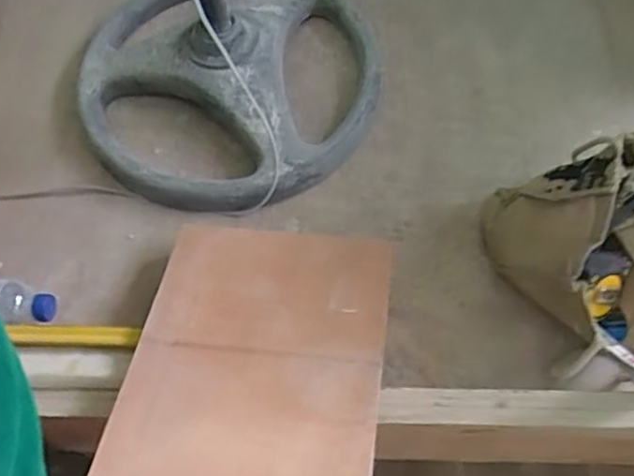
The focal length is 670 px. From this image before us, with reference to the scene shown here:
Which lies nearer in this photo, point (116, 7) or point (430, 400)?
point (430, 400)

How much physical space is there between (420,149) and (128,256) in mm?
392

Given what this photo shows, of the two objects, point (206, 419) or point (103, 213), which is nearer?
point (206, 419)

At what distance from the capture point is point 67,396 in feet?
2.25

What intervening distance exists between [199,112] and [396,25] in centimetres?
31.8

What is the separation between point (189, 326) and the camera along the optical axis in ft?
2.27

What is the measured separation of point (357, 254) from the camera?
73.6 centimetres

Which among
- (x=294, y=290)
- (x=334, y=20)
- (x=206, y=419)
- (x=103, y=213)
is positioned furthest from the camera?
(x=334, y=20)

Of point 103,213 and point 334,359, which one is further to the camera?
point 103,213

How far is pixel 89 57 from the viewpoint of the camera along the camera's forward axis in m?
0.96

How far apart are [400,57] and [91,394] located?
1.982 feet

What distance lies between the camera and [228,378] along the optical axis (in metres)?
0.66

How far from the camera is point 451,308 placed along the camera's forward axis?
2.502 feet

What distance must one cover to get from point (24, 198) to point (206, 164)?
0.23m

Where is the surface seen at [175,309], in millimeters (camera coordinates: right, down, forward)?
(-147, 75, 703)

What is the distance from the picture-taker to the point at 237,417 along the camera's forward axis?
0.63 m

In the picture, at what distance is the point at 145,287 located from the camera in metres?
0.79

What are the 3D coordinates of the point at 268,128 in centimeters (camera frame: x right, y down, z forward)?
(-5.8, -13.1, 81.0)

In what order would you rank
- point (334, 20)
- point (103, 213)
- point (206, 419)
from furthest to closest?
point (334, 20), point (103, 213), point (206, 419)

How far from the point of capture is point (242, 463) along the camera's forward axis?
596 mm

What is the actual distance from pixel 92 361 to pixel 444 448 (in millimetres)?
402

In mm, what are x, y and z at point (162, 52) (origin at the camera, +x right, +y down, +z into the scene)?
(-201, -241, 882)

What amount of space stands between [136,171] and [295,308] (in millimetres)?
294
